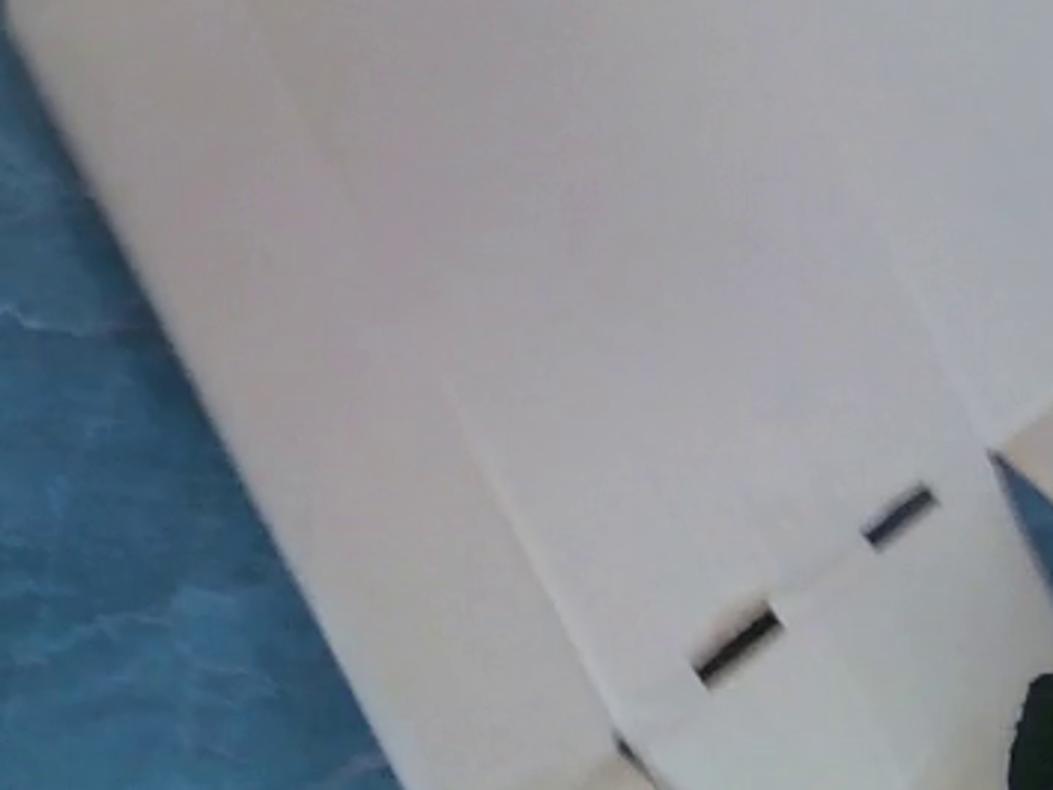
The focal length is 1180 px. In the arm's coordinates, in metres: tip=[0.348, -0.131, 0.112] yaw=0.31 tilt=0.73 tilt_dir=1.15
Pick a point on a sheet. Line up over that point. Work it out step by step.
Sheet: pixel (705, 189)
Where the gripper would land: (137, 544)
Error right in the picture ≈ 0.110 m
Error up in the picture ≈ 0.061 m
Picture right, in the arm's axes = (cos(yaw), sin(yaw)) = (cos(0.31), sin(0.31)) = (0.952, 0.305)
Picture up, in the arm's axes = (-sin(yaw), cos(yaw)) = (-0.305, 0.952)
Move = error right * picture right + error up * picture up = 0.110 * (0.952, 0.305) + 0.061 * (-0.305, 0.952) = (0.086, 0.092) m
New position = tip + move = (0.348, -0.131) + (0.086, 0.092) = (0.434, -0.039) m
Length of the move = sqrt(0.086^2 + 0.092^2) = 0.126 m
Lined up already (within 0.02 m)? 0.126 >= 0.02, so no
